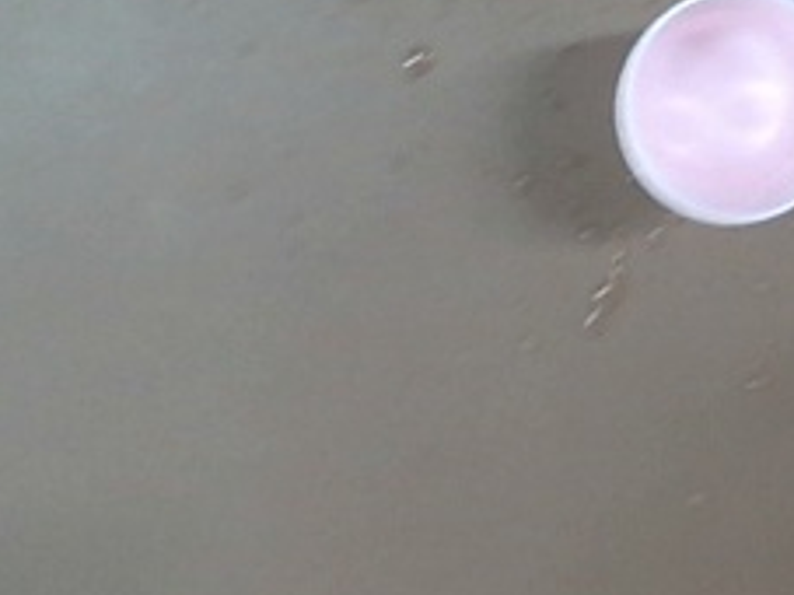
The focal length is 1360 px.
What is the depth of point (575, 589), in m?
0.579
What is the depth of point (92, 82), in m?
0.526
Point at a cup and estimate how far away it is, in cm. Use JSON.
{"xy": [739, 103], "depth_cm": 49.0}
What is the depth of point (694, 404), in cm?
55.7
